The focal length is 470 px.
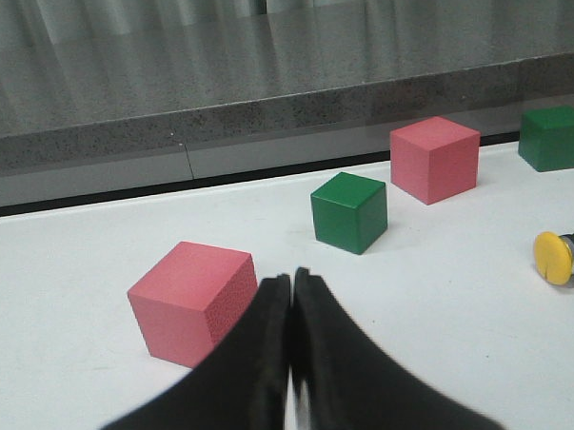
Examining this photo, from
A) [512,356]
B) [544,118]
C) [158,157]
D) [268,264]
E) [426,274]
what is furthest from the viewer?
[158,157]

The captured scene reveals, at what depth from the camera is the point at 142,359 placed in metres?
0.339

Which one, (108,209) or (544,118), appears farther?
(108,209)

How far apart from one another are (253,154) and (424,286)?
0.862 ft

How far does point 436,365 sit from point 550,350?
0.234 feet

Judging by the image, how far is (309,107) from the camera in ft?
1.646

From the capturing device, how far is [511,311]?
32.7 cm

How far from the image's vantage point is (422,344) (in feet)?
1.031

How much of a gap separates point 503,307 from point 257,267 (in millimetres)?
195

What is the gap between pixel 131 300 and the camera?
1.030 feet

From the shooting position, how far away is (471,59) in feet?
1.690

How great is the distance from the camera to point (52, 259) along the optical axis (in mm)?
467

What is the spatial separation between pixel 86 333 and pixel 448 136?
0.359m

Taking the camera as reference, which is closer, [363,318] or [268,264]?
[363,318]

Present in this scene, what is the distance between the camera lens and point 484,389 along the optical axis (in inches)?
11.03

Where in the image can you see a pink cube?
(191, 300)

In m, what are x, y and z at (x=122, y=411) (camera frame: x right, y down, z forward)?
(-0.104, 0.124, 0.303)

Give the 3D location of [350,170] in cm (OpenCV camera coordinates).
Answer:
(7.4, -5.1, 53.6)
